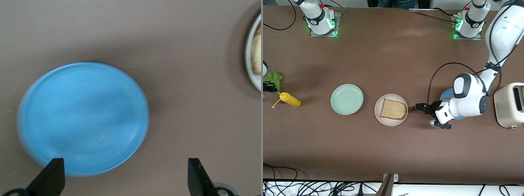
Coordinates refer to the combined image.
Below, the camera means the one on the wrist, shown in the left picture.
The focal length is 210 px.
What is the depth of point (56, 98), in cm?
33.4
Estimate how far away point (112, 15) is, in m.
0.327
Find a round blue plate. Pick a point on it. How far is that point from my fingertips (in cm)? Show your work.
Where the fingertips would meet: at (126, 162), depth ~ 16.4 cm
Round blue plate: at (83, 118), depth ~ 35.5 cm
Forward = object depth - fingertip depth = 35.5 - 16.4 = 19.1 cm
Right of the fingertips ~ -8.6 cm
Down from the fingertips ~ -0.2 cm
Straight-line distance = sqrt(forward**2 + right**2 + down**2) = sqrt(19.1**2 + (-8.6)**2 + (-0.2)**2) = 20.9 cm
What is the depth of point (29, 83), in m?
0.330
